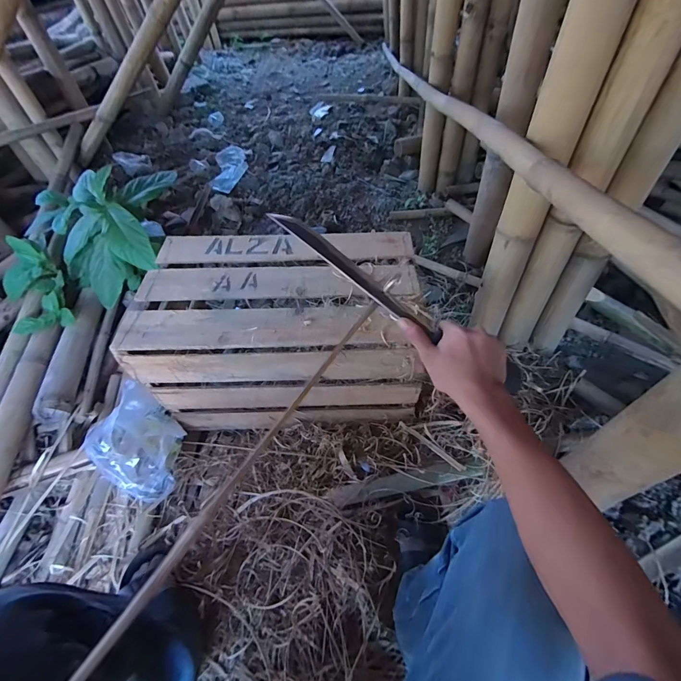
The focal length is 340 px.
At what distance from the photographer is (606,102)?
0.543 m

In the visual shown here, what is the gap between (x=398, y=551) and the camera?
0.698m

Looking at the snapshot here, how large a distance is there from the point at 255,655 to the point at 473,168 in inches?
69.02

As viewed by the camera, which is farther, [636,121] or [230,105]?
[230,105]

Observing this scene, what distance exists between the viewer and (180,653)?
1.756 feet

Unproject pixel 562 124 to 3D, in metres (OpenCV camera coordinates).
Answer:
(0.381, -0.371, 0.583)

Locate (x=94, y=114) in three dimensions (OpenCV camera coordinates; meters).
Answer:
(-1.073, -0.987, 1.487)

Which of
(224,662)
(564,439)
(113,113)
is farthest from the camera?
(113,113)

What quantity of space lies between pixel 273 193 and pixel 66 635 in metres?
1.632

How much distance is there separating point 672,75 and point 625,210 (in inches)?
15.41

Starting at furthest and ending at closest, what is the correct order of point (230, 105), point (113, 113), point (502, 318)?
1. point (230, 105)
2. point (113, 113)
3. point (502, 318)

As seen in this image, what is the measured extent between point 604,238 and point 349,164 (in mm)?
1615

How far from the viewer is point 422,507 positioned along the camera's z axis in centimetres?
72.2

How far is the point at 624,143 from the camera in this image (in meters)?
0.578

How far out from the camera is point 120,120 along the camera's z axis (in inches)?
85.84

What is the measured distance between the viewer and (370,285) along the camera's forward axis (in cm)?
45.6

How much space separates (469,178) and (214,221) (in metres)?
1.148

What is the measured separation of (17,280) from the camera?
3.321 ft

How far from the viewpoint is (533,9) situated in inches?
30.56

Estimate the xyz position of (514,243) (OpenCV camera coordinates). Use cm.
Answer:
(37.6, -21.0, 73.6)

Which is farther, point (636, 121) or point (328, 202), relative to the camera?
point (328, 202)

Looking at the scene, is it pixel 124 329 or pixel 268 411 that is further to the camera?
pixel 268 411

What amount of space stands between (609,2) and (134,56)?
4.914 feet
